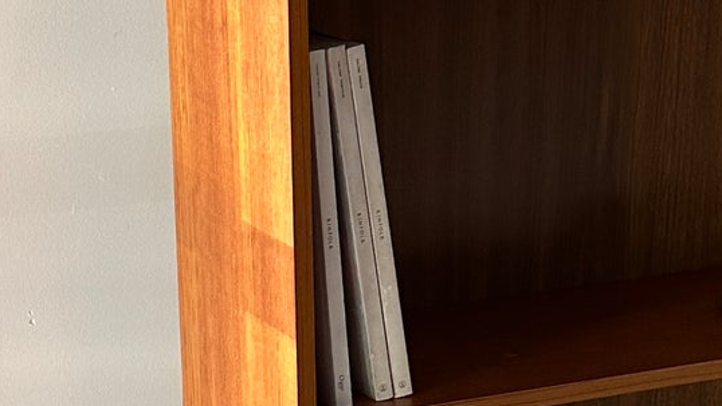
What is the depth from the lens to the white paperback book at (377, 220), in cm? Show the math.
Edge pixels: (355, 43), (404, 397)
Actual span parallel to the image plane ≈ 26.9 cm
Span in the image = √((404 − 355)² + (397 − 43)²) = 357 px
Focal length ≈ 2100 px
Depth = focal length × actual span ÷ span in the image = 2100 × 26.9 ÷ 357 = 158.2 cm
